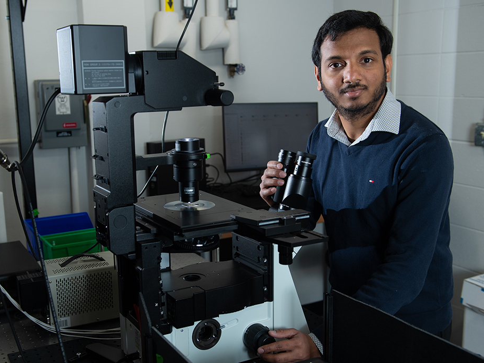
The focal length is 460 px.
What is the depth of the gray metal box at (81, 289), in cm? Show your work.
Edge pixels: (67, 257), (80, 325)
Actual size ≈ 17.9 cm
Apparent size = √((80 − 67)² + (325 − 257)²) = 69 px
Distance from the camera = focal length × actual size ÷ apparent size = 460 × 17.9 ÷ 69 = 119.3 cm
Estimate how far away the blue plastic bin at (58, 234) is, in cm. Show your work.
Edge pixels: (29, 238), (95, 231)
Actual size ≈ 29.3 cm
Apparent size = √((95 − 29)² + (238 − 231)²) = 66 px
Distance from the camera = focal length × actual size ÷ apparent size = 460 × 29.3 ÷ 66 = 204.2 cm
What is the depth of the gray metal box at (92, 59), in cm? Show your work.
Edge pixels: (58, 59), (128, 59)
Actual size ≈ 12.3 cm
Apparent size = 128 − 58 = 70 px
Distance from the camera = focal length × actual size ÷ apparent size = 460 × 12.3 ÷ 70 = 80.8 cm
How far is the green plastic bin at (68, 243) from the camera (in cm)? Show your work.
Edge pixels: (41, 248), (96, 240)
Actual size ≈ 18.6 cm
Apparent size = √((96 − 41)² + (248 − 240)²) = 56 px
Distance from the camera = focal length × actual size ÷ apparent size = 460 × 18.6 ÷ 56 = 152.8 cm
